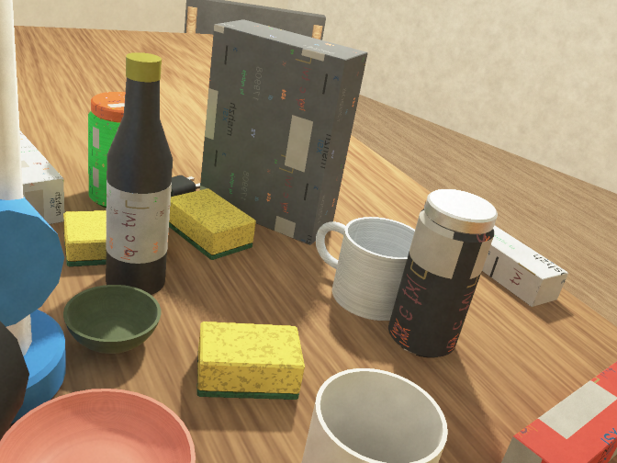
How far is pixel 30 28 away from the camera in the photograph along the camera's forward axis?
1.465 m

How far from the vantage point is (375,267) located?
0.626 m

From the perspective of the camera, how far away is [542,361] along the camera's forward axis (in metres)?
0.640

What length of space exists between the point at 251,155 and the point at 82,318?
11.65 inches

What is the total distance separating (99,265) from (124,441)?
0.813ft

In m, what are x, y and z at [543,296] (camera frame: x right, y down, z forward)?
(0.267, 0.074, 0.729)

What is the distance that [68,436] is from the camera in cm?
45.1

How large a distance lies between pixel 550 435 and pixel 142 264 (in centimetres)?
38.5

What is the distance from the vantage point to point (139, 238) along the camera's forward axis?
0.589 m

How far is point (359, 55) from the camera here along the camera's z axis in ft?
2.275

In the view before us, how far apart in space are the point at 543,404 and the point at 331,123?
0.353 meters

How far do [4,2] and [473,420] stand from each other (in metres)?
0.474

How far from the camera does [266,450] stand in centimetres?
48.0

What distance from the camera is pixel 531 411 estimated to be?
57.2cm

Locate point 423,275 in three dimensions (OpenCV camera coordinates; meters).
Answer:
(0.104, 0.039, 0.573)

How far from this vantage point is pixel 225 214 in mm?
725

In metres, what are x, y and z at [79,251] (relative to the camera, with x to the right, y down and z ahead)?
(-0.237, 0.020, 0.641)
